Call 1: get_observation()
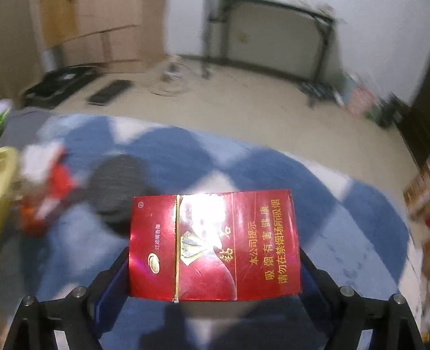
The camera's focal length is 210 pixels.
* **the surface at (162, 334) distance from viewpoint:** 13.2 cm
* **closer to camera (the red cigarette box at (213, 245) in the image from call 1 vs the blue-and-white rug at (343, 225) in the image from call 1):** the red cigarette box
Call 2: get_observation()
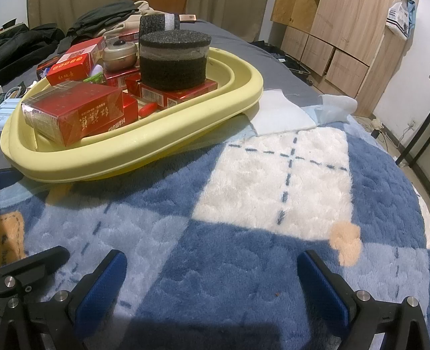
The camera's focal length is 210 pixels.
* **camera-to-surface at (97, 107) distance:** 11.8 cm
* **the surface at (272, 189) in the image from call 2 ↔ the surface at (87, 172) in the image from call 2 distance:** 11.3 cm
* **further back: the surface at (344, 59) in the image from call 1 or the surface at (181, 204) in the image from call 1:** the surface at (344, 59) in the image from call 1
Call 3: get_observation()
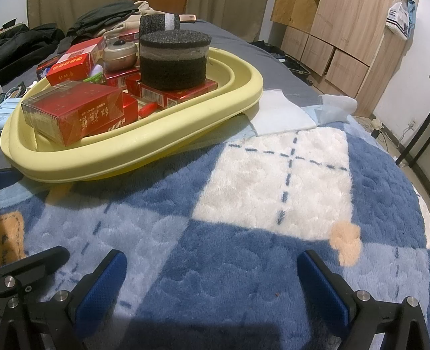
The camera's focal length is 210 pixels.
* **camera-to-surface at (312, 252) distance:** 10.2 cm
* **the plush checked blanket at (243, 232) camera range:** 12.2 cm
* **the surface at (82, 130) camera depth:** 12.0 cm
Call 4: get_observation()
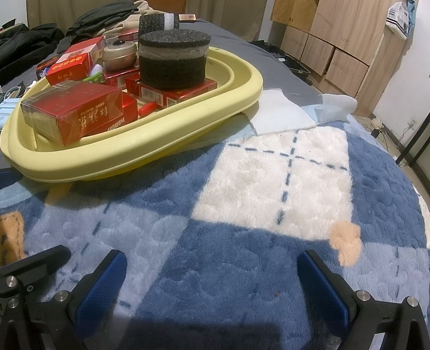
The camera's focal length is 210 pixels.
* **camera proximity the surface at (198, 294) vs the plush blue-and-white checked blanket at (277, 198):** the surface at (198, 294)
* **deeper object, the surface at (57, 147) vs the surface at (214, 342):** the surface at (57, 147)
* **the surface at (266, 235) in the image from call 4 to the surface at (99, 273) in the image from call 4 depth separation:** 4.7 cm
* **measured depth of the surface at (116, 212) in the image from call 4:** 12.0 cm
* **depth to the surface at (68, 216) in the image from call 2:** 11.0 cm
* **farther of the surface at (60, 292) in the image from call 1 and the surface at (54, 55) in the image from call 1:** the surface at (54, 55) in the image from call 1
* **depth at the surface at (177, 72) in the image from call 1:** 158.2 cm
